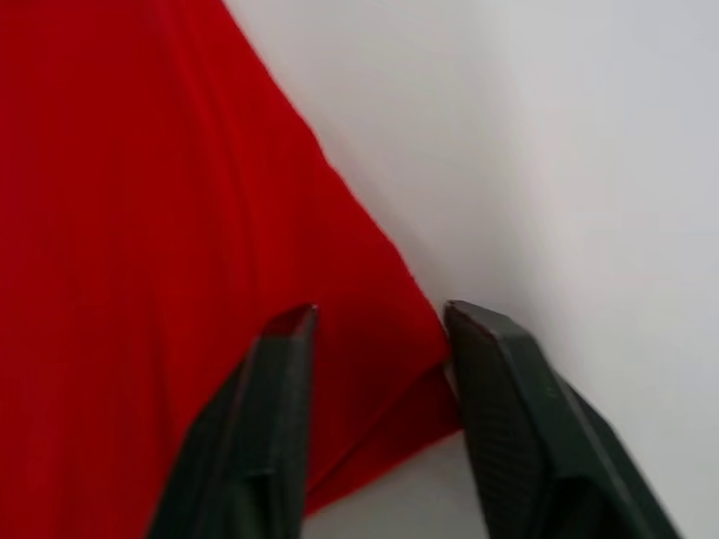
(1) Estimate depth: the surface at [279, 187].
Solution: around 10.9 cm
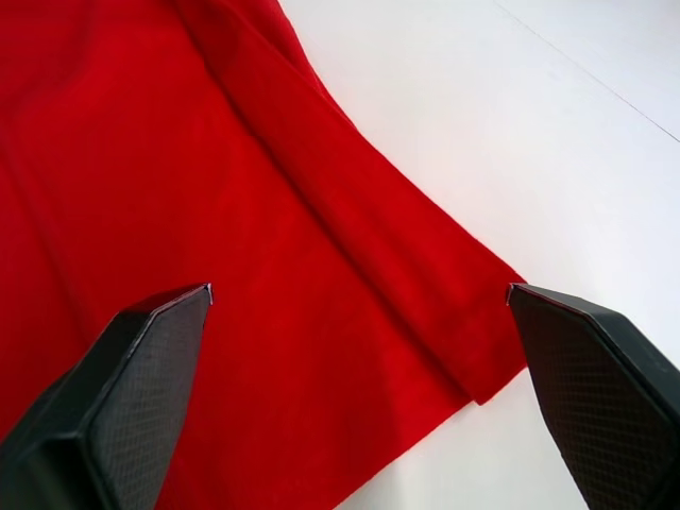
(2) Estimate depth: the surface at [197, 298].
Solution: around 9.3 cm
